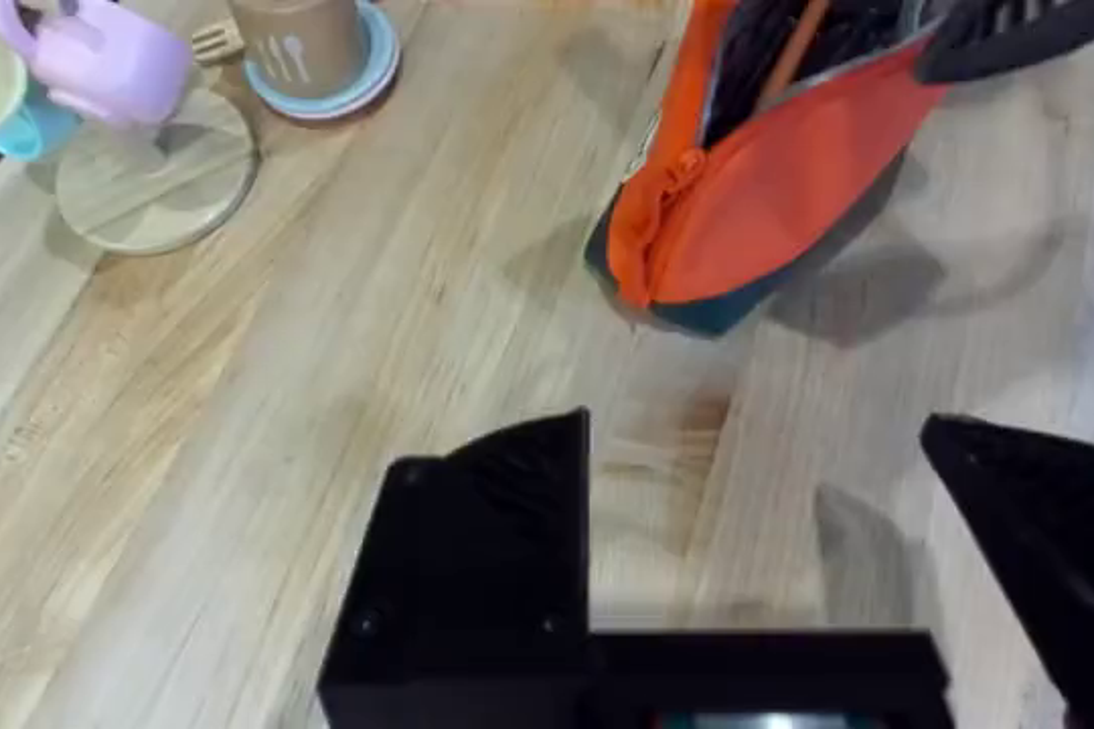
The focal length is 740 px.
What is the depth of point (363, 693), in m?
0.09
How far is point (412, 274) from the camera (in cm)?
35.9
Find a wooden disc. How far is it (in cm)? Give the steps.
Location: (134, 167)
Opposite edges: (59, 213), (251, 137)
Apparent size = √((251 − 59)² + (213 − 137)²) = 206 px
Actual size ≈ 10.1 cm
Depth = focal length × actual size ÷ apparent size = 740 × 10.1 ÷ 206 = 36.3 cm
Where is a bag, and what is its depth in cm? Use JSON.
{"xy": [772, 193], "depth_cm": 28.9}
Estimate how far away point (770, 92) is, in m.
0.34
